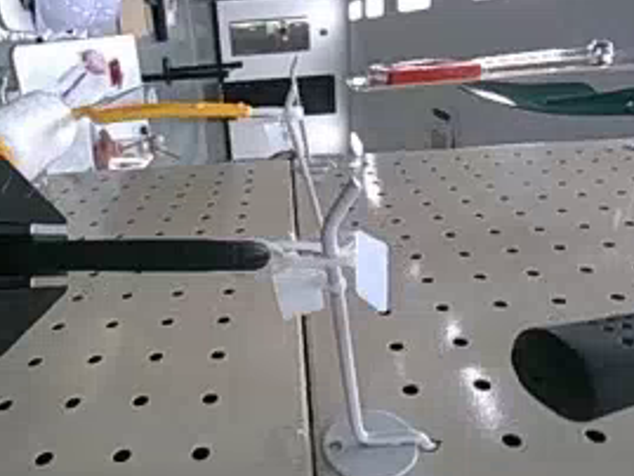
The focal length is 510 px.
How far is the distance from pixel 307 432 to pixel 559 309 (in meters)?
0.146

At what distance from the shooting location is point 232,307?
0.273 m

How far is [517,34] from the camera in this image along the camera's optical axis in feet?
8.274

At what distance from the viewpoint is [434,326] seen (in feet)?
0.830

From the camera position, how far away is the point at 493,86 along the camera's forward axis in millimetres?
322

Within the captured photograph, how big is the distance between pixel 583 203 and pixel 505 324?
0.182m

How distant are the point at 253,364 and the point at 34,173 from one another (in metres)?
0.164

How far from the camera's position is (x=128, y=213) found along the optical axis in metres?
0.409

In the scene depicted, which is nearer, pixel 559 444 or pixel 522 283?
pixel 559 444

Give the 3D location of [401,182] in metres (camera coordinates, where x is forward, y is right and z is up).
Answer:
(0.453, 0.072, 0.048)

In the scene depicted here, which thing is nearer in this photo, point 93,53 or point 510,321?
point 510,321

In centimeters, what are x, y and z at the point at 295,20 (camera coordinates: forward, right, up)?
(504.3, -22.1, 212.7)

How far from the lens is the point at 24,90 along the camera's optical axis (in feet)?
4.379

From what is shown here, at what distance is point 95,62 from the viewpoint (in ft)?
5.926

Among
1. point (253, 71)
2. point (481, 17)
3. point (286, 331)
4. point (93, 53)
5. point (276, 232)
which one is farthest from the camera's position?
point (253, 71)

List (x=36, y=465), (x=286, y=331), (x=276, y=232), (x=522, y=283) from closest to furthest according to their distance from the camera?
1. (x=36, y=465)
2. (x=286, y=331)
3. (x=522, y=283)
4. (x=276, y=232)

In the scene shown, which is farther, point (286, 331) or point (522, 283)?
point (522, 283)

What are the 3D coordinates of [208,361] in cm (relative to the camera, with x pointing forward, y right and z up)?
(23.0, -5.0, -5.7)

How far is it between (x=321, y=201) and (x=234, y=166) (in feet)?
0.476

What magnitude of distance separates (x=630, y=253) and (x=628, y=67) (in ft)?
0.650

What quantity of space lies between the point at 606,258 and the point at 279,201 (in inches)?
9.14

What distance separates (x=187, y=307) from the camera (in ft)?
0.898

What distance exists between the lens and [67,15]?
1.465 m
